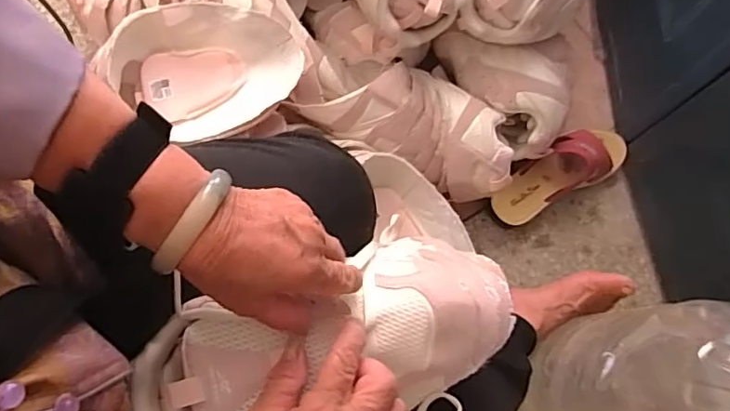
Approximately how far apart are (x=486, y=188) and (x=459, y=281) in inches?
13.36

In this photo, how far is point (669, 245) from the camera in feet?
2.576

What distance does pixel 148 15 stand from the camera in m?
0.603

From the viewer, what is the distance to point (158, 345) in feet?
1.185

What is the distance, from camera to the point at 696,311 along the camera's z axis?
20.37 inches

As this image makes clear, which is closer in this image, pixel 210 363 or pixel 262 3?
pixel 210 363

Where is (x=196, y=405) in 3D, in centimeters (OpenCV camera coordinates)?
(-10.5, 12.5, 33.5)

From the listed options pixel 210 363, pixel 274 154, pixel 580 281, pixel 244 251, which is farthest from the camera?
pixel 580 281

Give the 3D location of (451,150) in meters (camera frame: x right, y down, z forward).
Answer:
(0.111, -0.071, 0.703)

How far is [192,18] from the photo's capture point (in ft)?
2.065

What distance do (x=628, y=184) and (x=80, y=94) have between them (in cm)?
79.5

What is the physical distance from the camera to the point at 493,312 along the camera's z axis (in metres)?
0.394

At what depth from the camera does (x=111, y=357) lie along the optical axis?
0.951 ft

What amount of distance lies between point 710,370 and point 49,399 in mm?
462

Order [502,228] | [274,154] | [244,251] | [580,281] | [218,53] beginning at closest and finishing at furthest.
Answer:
[244,251] < [274,154] < [218,53] < [580,281] < [502,228]

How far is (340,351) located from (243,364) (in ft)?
0.216

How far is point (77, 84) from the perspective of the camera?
0.250 meters

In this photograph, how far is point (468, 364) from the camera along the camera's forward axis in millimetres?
393

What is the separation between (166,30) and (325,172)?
0.341m

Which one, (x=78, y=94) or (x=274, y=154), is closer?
(x=78, y=94)

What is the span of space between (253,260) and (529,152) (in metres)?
0.545

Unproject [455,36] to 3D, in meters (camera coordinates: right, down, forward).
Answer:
(0.130, -0.244, 0.787)

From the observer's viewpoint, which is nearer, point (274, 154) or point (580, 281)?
point (274, 154)
